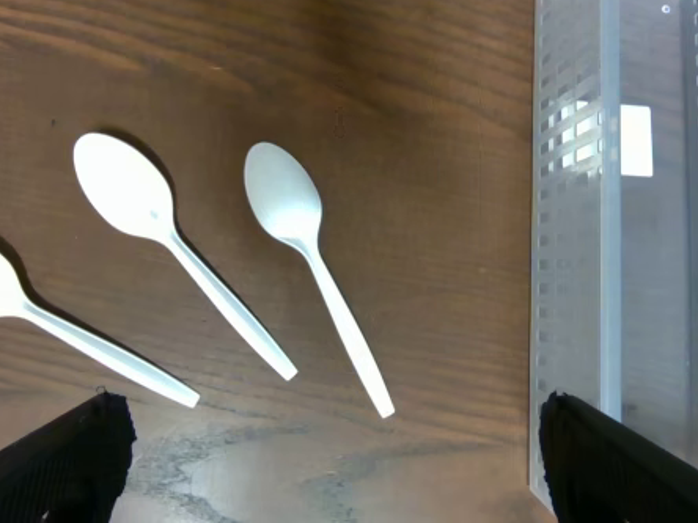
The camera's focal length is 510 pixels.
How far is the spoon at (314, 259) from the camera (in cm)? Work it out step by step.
True size ≈ 17.0 cm
Endpoints: (257, 145), (392, 414)
Size in pixels = √((392 − 257)² + (414 − 145)²) = 301 px
Distance = focal length × true size / size in pixels = 510 × 17.0 / 301 = 28.8 cm
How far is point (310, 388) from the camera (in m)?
0.284
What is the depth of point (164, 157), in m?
0.286
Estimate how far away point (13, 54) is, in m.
0.281
